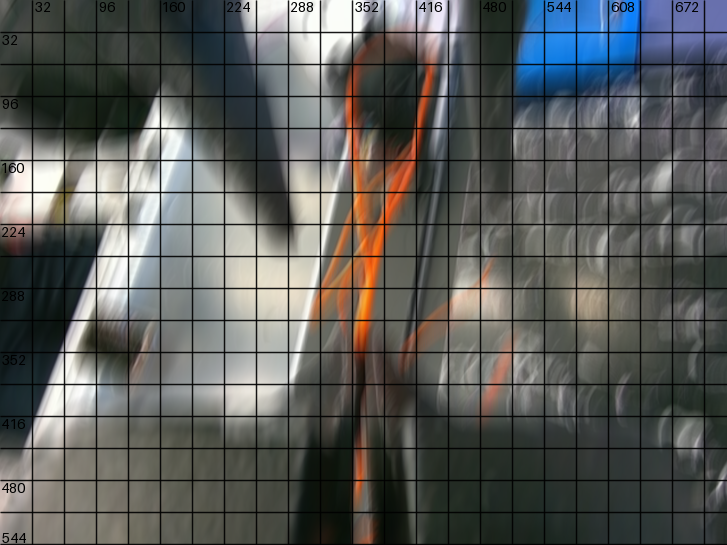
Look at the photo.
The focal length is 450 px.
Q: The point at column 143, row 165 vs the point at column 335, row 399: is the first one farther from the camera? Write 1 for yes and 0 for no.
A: 1
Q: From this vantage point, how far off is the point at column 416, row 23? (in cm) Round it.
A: The point at column 416, row 23 sits about 58 centimetres away.
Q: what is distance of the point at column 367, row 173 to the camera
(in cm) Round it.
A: It's 53 centimetres away.
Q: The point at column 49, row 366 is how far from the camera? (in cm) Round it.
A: Depth: 86 centimetres.
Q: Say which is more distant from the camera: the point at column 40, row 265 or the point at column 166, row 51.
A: The farther one is the point at column 40, row 265.
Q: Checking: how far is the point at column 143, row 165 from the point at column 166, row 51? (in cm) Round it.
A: The distance is about 75 centimetres.
